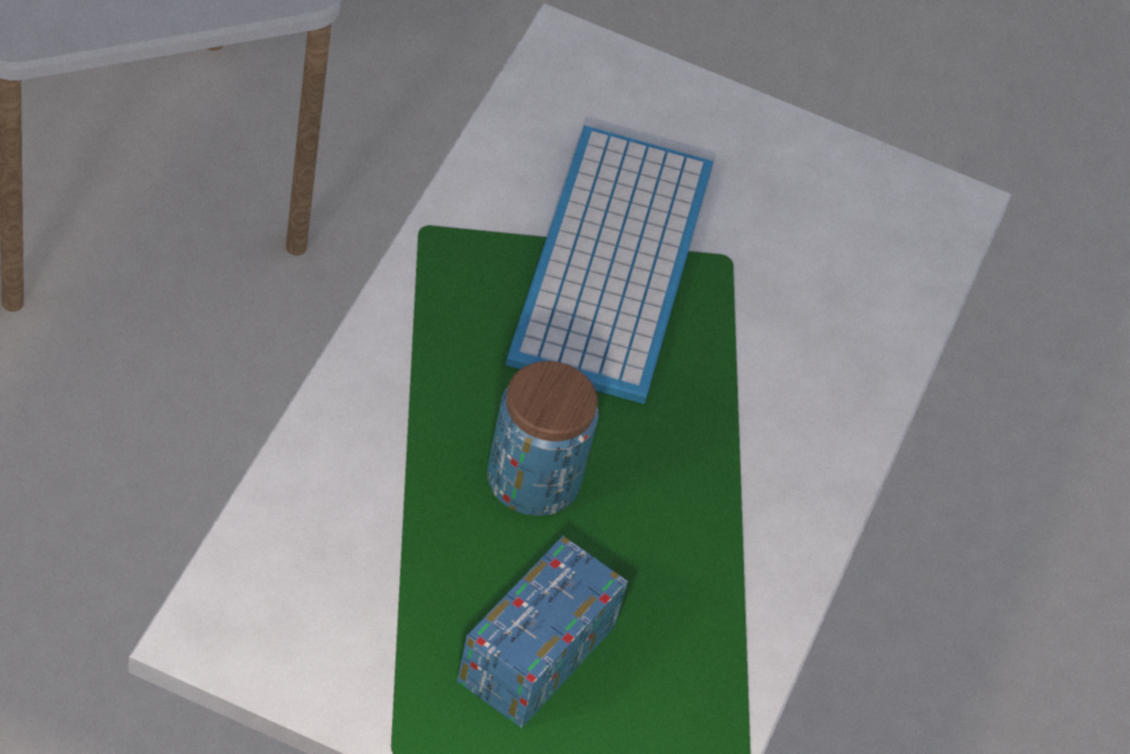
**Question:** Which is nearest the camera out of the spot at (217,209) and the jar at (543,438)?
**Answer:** The jar at (543,438).

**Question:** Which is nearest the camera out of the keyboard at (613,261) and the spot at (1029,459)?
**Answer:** The keyboard at (613,261).

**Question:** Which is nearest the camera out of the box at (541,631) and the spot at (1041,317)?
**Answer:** The box at (541,631).

